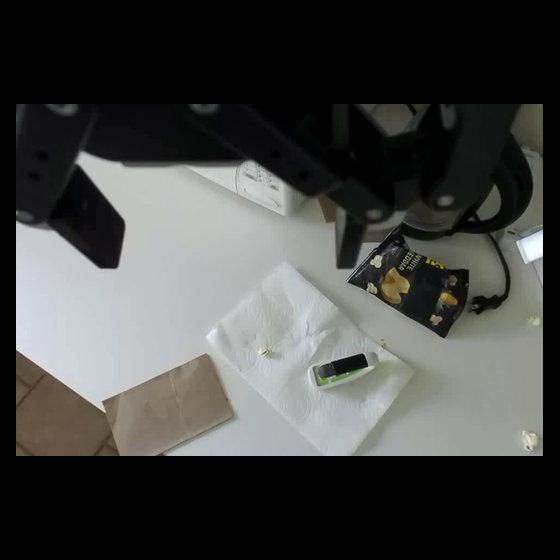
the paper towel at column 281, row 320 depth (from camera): 63.2 centimetres
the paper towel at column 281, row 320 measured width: 18.0 centimetres
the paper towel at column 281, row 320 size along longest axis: 28.0 centimetres
